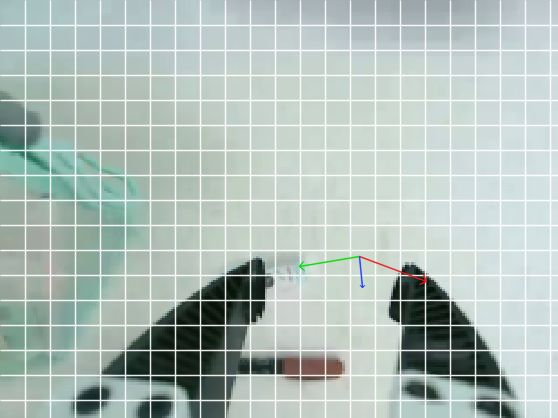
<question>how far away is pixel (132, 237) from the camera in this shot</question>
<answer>About 31 centimeters.</answer>
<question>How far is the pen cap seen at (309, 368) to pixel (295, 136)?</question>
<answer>About 17 centimeters.</answer>
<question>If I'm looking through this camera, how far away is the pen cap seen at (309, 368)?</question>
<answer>About 28 centimeters.</answer>
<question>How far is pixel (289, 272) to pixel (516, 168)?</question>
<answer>About 19 centimeters.</answer>
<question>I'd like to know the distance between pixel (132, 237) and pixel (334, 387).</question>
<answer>About 19 centimeters.</answer>
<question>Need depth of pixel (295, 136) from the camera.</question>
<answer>About 31 centimeters.</answer>
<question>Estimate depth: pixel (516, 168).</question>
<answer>About 30 centimeters.</answer>
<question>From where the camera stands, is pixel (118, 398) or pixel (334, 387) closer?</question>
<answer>Pixel (118, 398).</answer>
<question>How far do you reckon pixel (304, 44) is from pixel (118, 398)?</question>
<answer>About 29 centimeters.</answer>
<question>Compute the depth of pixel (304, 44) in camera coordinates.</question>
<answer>About 31 centimeters.</answer>
